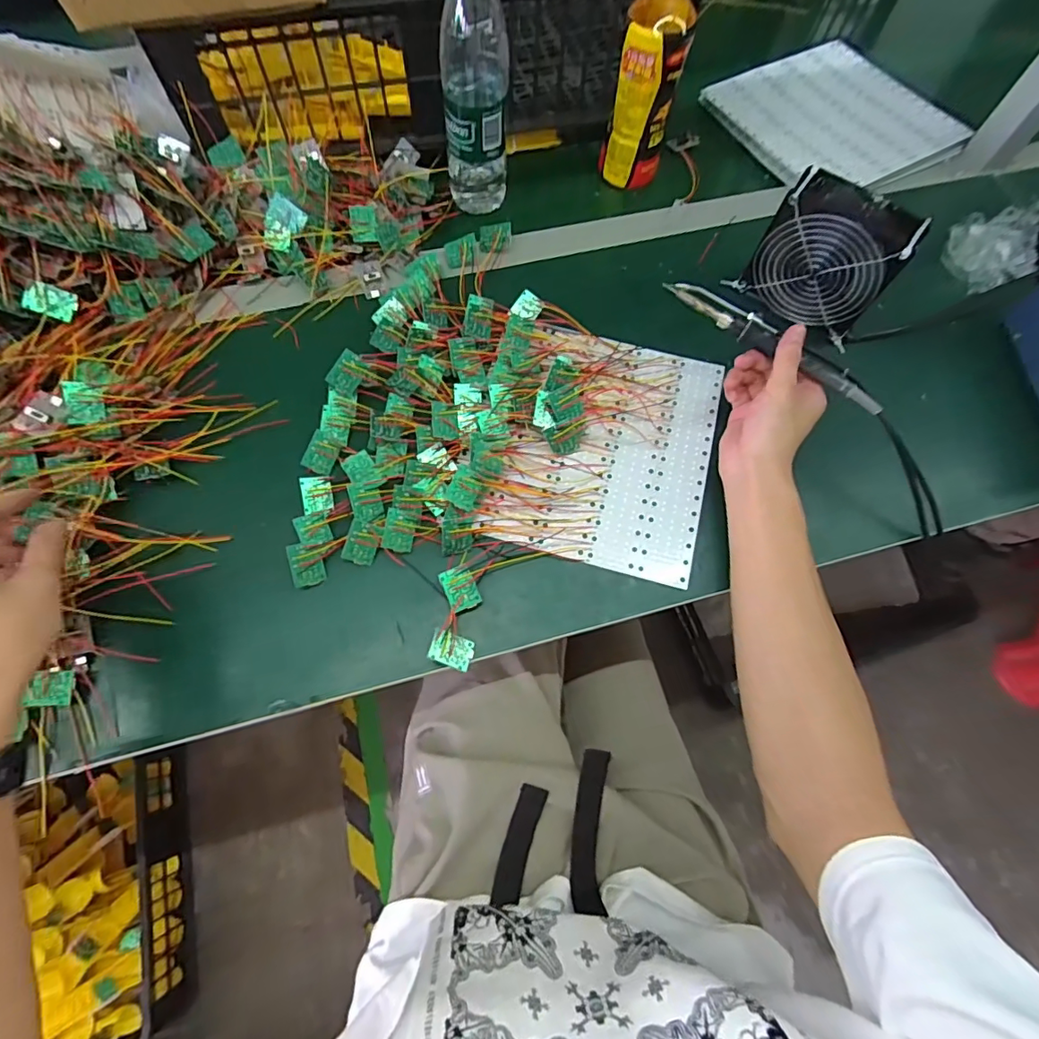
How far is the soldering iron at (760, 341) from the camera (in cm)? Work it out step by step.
Edges: (665, 283), (881, 407)
Actual size parallel to the image plane ≈ 22.1 cm
Size in pixels = √((881 − 665)² + (407 − 283)²) = 249 px
Focal length ≈ 520 px
Distance from the camera = focal length × actual size ÷ size in pixels = 520 × 22.1 ÷ 249 = 46.2 cm
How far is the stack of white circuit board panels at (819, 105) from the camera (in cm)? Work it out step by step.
Edges: (700, 93), (971, 135)
Actual size parallel to the image plane ≈ 34.3 cm
Size in pixels = √((971 − 700)² + (135 − 93)²) = 274 px
Distance from the camera = focal length × actual size ÷ size in pixels = 520 × 34.3 ÷ 274 = 65.1 cm
